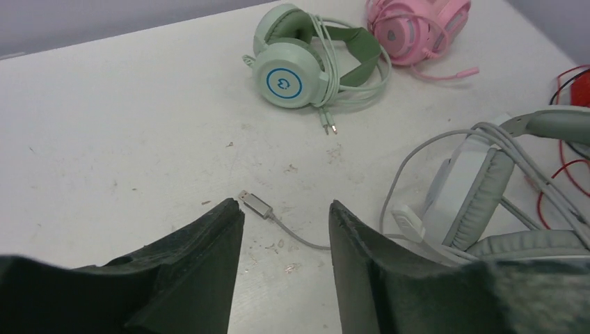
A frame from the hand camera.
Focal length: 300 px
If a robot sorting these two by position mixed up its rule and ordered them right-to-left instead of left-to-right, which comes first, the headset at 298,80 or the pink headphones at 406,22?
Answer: the pink headphones
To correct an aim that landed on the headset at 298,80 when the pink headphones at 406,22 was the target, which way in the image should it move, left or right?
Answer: right
